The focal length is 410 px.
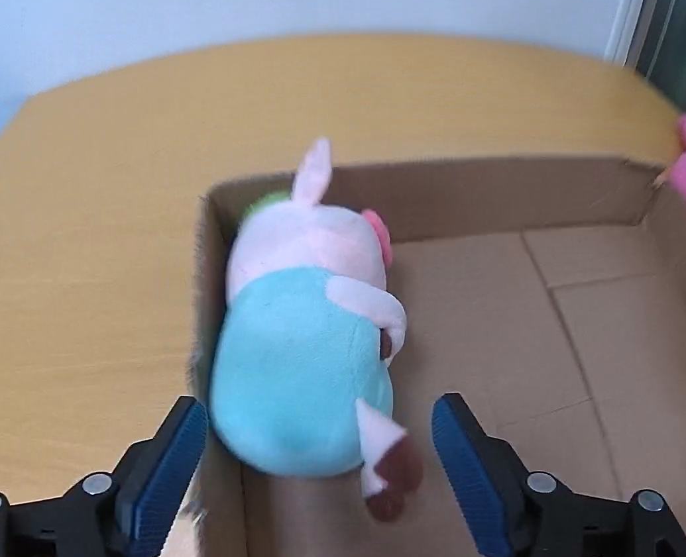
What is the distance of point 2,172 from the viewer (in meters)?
0.449

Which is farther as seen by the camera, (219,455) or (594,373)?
(594,373)

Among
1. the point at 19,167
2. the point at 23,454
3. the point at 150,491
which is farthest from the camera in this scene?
the point at 19,167

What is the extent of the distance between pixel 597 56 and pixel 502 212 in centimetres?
80.0

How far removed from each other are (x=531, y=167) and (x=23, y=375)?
47.1 centimetres

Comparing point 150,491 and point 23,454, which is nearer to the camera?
point 150,491

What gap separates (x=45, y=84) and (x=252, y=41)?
44.6 cm

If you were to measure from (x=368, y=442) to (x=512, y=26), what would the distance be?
0.889 metres

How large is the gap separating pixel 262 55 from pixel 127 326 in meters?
0.528

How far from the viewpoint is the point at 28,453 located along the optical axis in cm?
22.7

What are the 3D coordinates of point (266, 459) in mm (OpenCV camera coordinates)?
(-36, 87, 180)

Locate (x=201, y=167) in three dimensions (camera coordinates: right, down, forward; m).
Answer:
(-0.155, -0.124, 0.422)

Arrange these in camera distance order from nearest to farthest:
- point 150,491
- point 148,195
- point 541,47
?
point 150,491 → point 148,195 → point 541,47

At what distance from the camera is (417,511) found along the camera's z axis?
0.222 meters

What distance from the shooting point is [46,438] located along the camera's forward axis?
237mm

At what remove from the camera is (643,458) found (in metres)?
0.232

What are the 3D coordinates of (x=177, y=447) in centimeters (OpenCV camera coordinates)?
(-3.9, 4.0, 8.6)

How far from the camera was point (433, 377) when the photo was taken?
27.7 centimetres

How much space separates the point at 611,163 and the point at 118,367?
0.462m

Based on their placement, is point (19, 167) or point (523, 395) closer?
point (523, 395)

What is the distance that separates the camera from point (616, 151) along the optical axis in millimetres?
481

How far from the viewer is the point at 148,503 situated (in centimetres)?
6.7

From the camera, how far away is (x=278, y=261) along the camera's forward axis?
222 mm
